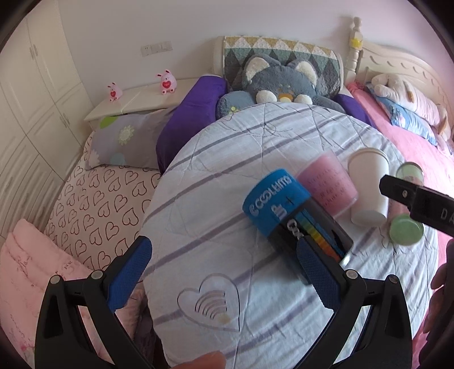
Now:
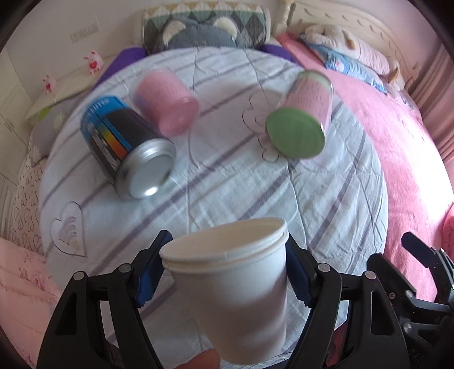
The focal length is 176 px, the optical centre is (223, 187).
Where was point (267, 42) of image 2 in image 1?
[340, 91]
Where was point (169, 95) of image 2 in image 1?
[344, 190]
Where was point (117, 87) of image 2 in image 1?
[244, 136]
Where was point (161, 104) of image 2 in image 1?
[338, 198]
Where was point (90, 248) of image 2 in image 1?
[247, 324]
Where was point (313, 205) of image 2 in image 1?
[402, 279]
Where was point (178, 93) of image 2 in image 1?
[349, 189]
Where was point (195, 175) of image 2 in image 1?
hidden
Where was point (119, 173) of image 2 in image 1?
hidden
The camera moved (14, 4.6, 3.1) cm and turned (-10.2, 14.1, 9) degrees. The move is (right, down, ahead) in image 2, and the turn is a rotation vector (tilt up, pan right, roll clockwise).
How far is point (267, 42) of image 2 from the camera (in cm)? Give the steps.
Match in image 1: (340, 91)
Lens distortion: too large to triangulate
Depth by eye ≈ 68.6 cm
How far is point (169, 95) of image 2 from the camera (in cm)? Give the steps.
Match in image 1: (344, 190)
Lens distortion: too large to triangulate
Depth by eye ≈ 15.1 cm
